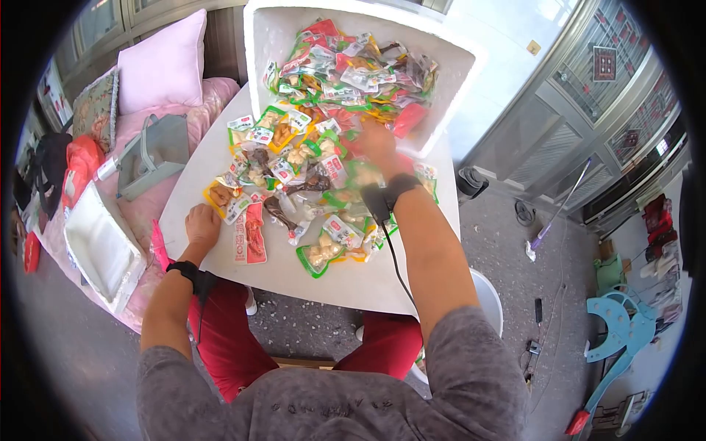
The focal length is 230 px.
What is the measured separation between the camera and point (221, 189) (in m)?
0.478

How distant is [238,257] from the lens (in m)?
0.435

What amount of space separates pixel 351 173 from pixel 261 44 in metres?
0.407

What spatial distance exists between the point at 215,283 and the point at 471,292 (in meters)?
0.492

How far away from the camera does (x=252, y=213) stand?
18.41 inches

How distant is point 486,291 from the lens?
2.571 ft

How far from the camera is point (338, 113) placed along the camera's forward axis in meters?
0.575

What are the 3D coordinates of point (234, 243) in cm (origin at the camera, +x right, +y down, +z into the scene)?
(-26.3, 4.9, 44.2)

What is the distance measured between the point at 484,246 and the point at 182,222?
136.4cm

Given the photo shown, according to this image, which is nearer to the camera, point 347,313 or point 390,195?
point 390,195

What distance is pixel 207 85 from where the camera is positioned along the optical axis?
65.8 centimetres

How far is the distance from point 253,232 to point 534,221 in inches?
72.93

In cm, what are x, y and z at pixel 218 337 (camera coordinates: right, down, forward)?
(-28.5, 24.3, 36.2)

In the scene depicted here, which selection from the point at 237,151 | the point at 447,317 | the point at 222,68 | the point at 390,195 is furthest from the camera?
the point at 222,68

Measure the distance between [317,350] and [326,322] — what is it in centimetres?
12.6

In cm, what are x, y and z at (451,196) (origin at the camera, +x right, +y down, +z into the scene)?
(28.7, -7.2, 61.8)

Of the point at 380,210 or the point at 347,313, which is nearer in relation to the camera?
the point at 380,210

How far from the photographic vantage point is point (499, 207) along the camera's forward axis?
4.271ft

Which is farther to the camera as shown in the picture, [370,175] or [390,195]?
[370,175]

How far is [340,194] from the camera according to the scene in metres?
0.495

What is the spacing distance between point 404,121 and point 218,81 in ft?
2.536

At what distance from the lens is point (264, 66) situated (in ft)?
1.483

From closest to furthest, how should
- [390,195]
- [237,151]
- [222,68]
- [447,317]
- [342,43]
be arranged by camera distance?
[447,317] → [390,195] → [237,151] → [342,43] → [222,68]
